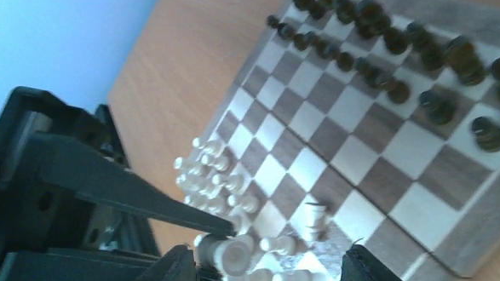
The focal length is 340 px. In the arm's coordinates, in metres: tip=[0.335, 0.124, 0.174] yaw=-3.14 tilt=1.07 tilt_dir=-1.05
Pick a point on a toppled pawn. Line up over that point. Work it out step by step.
Toppled pawn: pixel (490, 136)
Spot straight below the gripper: (431, 279)
Gap right in the picture: about 0.048 m
Gap up in the picture: about 0.067 m
Picture right, in the arm's axes = (cos(yaw), sin(yaw)) = (cos(-3.14), sin(-3.14)) = (-1.000, -0.002)
Picture up, in the arm's axes = (-sin(yaw), cos(yaw)) = (0.002, -1.000)
Move = gap right * picture right + gap up * picture up = 0.048 * (-1.000, -0.002) + 0.067 * (0.002, -1.000) = (-0.048, -0.067) m
Target = tip + move = (0.335, 0.124) + (-0.048, -0.067) = (0.287, 0.057) m
Length of the move = sqrt((-0.048)^2 + (-0.067)^2) = 0.082 m
Lined up before the move (within 0.02 m)? 0.082 >= 0.02, so no
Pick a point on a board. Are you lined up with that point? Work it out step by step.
Board: pixel (409, 187)
Spot straight below the gripper: (431, 279)
Gap right in the picture: about -0.004 m
Gap up in the picture: about 0.054 m
Picture right, in the arm's axes = (cos(yaw), sin(yaw)) = (cos(-3.14), sin(-3.14)) = (-1.000, -0.002)
Picture up, in the arm's axes = (-sin(yaw), cos(yaw)) = (0.002, -1.000)
Move = gap right * picture right + gap up * picture up = -0.004 * (-1.000, -0.002) + 0.054 * (0.002, -1.000) = (0.004, -0.054) m
Target = tip + move = (0.335, 0.124) + (0.004, -0.054) = (0.339, 0.070) m
Length of the move = sqrt(0.004^2 + (-0.054)^2) = 0.054 m
Lined up (within 0.02 m)? 0.054 >= 0.02, so no
